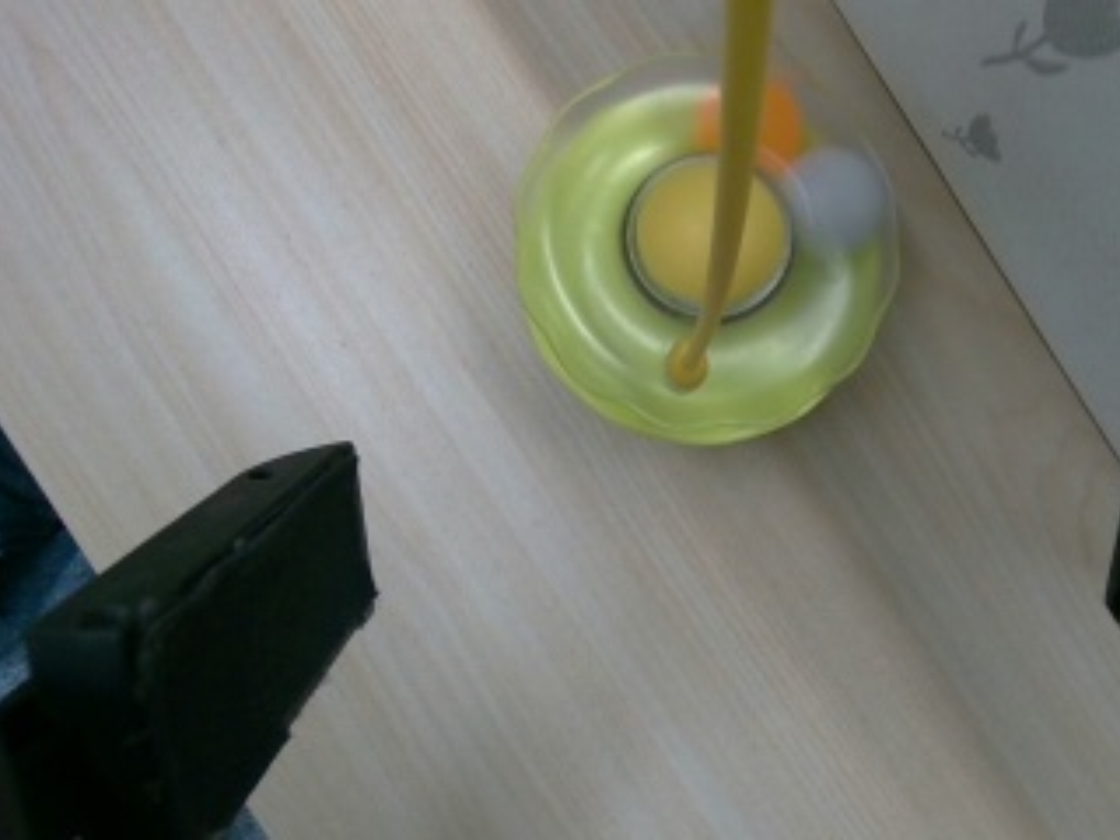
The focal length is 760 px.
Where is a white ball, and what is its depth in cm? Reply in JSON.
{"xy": [834, 180], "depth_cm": 16.6}
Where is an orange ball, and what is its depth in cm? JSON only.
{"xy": [785, 141], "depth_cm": 16.6}
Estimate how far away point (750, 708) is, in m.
0.214
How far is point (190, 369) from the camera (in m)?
0.216
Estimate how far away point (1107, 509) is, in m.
0.215
